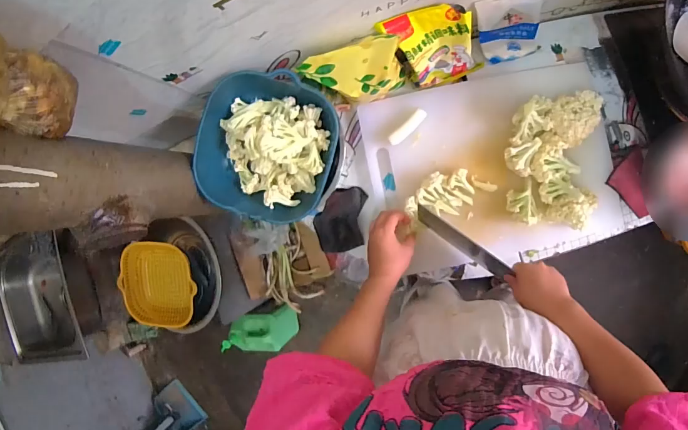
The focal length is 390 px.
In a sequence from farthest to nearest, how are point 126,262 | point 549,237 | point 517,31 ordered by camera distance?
point 126,262
point 549,237
point 517,31

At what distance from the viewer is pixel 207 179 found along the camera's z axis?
578mm

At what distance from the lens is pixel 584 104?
52.9 centimetres

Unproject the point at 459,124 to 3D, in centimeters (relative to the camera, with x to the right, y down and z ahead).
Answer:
(19.7, -15.7, 63.5)

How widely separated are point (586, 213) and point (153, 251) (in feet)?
3.539

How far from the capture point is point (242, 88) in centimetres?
56.9

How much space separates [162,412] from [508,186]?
1872 mm

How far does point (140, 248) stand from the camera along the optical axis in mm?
1027

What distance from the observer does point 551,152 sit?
55.6cm

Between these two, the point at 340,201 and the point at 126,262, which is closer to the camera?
the point at 340,201

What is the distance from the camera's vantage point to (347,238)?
690 mm

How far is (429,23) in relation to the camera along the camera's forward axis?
1.729 feet

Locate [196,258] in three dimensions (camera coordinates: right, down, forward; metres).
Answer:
(-0.453, 0.133, 1.112)

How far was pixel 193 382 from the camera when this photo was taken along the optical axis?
1666 millimetres

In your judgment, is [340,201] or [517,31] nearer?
[517,31]

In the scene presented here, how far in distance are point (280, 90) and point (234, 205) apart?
0.193m

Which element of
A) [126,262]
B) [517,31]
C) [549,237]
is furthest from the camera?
[126,262]

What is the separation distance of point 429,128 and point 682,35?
0.485 meters

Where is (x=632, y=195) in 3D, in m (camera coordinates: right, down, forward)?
(0.510, -0.032, 0.549)

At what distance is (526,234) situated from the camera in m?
0.615

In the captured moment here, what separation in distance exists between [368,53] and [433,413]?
1.522 feet

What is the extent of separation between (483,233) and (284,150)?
13.98 inches

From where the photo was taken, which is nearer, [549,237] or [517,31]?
[517,31]
